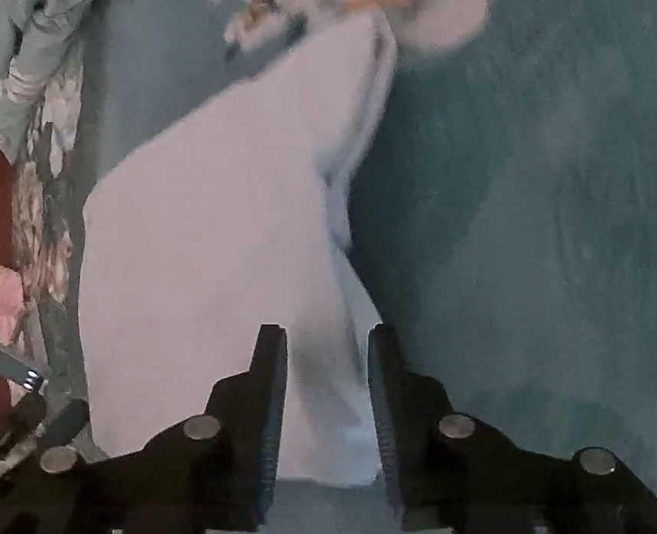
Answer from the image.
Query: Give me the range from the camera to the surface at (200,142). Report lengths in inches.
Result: Roughly 8.0 in.
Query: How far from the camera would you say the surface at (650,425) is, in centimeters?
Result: Roughly 10.4 cm.
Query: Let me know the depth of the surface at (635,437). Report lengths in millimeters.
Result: Roughly 107 mm.
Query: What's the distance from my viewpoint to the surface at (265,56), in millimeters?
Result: Roughly 202 mm.
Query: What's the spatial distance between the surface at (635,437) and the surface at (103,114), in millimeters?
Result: Roughly 423 mm.
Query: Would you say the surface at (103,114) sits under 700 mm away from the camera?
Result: Yes.
